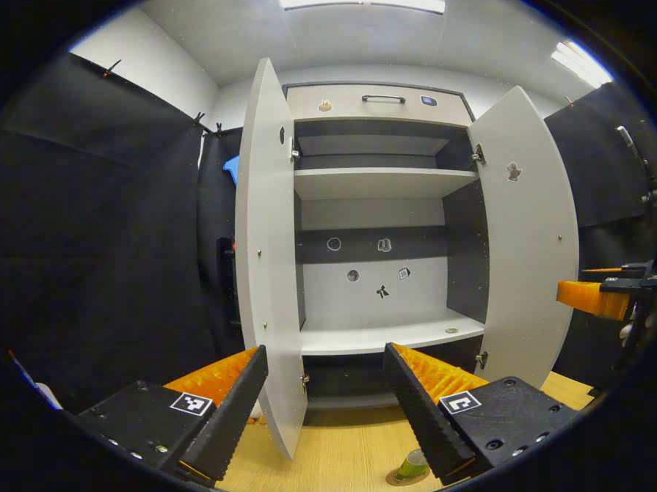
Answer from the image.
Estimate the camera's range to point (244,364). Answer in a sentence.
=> Point (244,364) has a depth from the camera of 121 mm.
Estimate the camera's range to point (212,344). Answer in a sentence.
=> Point (212,344) has a depth from the camera of 1051 mm.
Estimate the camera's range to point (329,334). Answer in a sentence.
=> Point (329,334) has a depth from the camera of 603 mm.
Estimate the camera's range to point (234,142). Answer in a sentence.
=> Point (234,142) has a depth from the camera of 1132 mm.
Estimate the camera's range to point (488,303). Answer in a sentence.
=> Point (488,303) has a depth from the camera of 480 mm.
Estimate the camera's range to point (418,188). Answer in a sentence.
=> Point (418,188) has a depth from the camera of 638 mm.
